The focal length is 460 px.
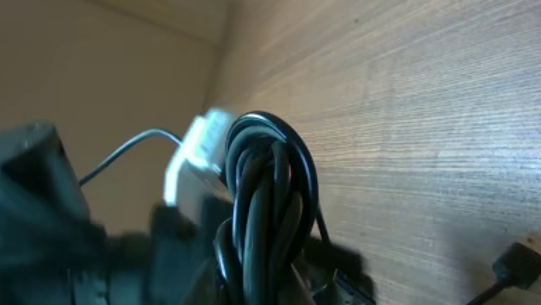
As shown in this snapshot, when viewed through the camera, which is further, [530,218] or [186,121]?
[186,121]

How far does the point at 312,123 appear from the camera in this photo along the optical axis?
19.61 inches

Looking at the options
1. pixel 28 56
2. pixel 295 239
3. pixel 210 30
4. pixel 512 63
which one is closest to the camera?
pixel 295 239

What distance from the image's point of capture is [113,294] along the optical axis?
0.755 ft

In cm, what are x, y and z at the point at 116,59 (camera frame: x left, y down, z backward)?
(31.9, -19.2, -91.4)

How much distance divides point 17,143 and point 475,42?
288mm

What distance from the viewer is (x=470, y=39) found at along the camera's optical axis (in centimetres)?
31.0

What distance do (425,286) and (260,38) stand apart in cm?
52.4

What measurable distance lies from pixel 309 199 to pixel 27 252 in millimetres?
190

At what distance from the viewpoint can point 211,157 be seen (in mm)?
253

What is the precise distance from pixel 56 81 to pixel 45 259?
2.433 feet

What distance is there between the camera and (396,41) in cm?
39.1

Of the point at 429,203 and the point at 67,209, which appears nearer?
the point at 67,209

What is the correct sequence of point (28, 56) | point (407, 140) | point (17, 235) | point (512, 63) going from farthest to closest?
point (28, 56) → point (407, 140) → point (512, 63) → point (17, 235)

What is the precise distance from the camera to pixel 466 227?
0.281 meters

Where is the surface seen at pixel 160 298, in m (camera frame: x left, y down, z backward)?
(0.050, 0.066, -0.208)

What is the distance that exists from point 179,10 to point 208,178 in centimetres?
78.7

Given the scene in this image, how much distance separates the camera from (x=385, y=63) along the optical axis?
15.67 inches

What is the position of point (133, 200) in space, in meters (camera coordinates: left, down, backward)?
(0.283, 0.099, -0.935)

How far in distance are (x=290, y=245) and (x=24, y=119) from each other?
91.9cm

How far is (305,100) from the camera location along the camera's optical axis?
1.731 ft

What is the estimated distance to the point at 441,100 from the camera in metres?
0.324

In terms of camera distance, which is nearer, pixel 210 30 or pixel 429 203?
pixel 429 203
